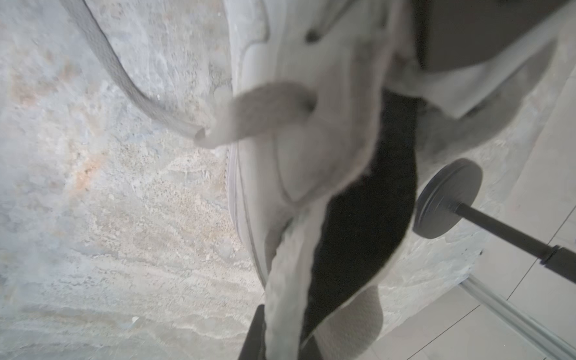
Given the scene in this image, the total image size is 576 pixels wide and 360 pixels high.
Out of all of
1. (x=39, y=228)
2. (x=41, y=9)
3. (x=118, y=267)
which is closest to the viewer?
(x=41, y=9)

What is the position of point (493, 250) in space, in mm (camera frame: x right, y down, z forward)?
(500, 160, 552)

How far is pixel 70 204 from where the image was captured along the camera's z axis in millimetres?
126

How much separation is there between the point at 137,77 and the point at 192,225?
100 millimetres

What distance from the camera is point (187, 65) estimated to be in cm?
12.8

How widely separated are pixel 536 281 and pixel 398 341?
32.6 cm

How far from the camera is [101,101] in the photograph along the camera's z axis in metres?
0.116

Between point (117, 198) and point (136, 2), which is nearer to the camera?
point (136, 2)

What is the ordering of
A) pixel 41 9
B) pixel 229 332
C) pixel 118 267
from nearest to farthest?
pixel 41 9 < pixel 118 267 < pixel 229 332

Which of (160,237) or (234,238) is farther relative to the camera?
(234,238)

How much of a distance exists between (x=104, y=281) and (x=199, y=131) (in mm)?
127

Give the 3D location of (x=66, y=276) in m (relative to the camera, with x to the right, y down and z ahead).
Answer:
(-0.153, 0.062, 0.140)

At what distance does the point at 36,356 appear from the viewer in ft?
0.498

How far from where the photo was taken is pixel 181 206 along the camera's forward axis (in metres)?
0.159

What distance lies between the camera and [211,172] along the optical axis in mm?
159

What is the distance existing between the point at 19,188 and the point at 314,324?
166mm

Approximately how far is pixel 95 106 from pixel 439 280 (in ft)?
2.081

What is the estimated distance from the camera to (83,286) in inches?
5.83

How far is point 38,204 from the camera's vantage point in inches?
4.68

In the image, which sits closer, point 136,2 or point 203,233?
point 136,2

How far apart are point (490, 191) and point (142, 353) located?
1.814 feet

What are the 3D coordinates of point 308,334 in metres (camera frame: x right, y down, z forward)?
(0.006, 0.045, 0.067)

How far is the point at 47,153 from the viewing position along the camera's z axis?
11.3 centimetres
